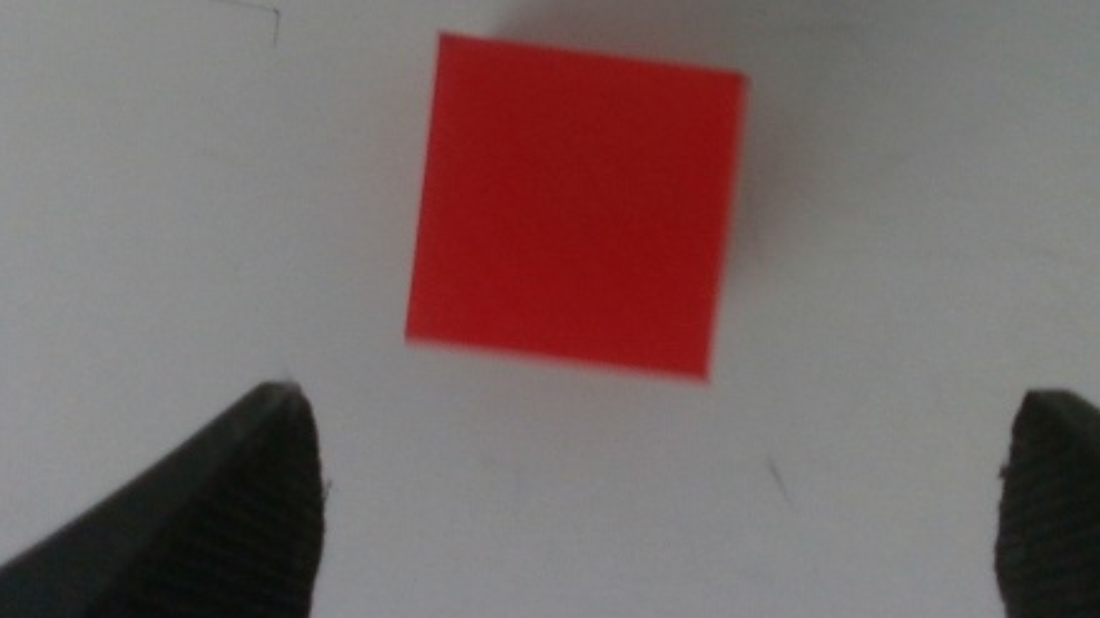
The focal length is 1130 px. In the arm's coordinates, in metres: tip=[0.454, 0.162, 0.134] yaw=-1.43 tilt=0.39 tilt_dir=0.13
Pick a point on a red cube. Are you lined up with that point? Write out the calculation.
Red cube: pixel (581, 139)
Where the gripper would land: (636, 388)
Error right in the image ≈ -0.009 m
Error up in the image ≈ 0.040 m
Image right, in the arm's axes = (cos(yaw), sin(yaw)) = (cos(-1.43), sin(-1.43)) = (0.140, -0.990)
Image up, in the arm's axes = (-sin(yaw), cos(yaw)) = (0.990, 0.140)
Move = error right × image right + error up × image up = -0.009 × (0.140, -0.990) + 0.040 × (0.990, 0.140) = (0.038, 0.015) m
Target = tip + move = (0.454, 0.162) + (0.038, 0.015) = (0.492, 0.177) m
Distance to move = √(0.038² + 0.015²) = 0.041 m
Lined up (within 0.02 m)? 0.041 ≥ 0.02, so no
